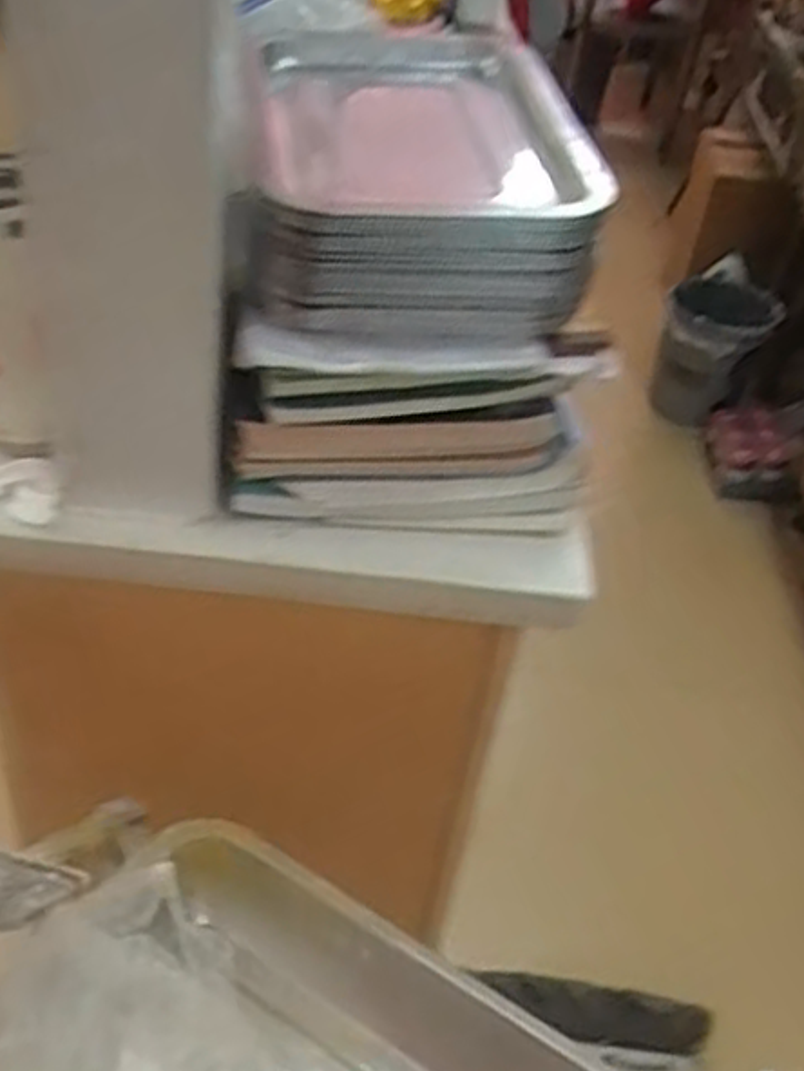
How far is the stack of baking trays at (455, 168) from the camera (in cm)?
66.6
